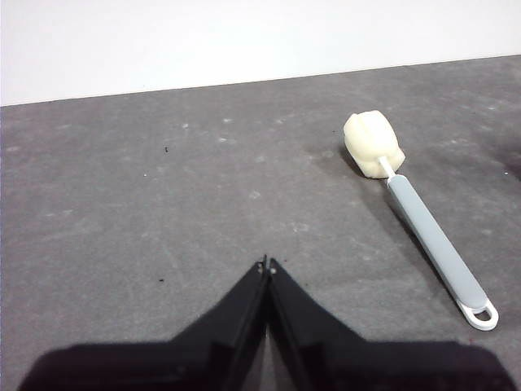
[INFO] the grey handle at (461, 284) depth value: 26.3 centimetres
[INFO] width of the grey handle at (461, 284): 1.9 centimetres
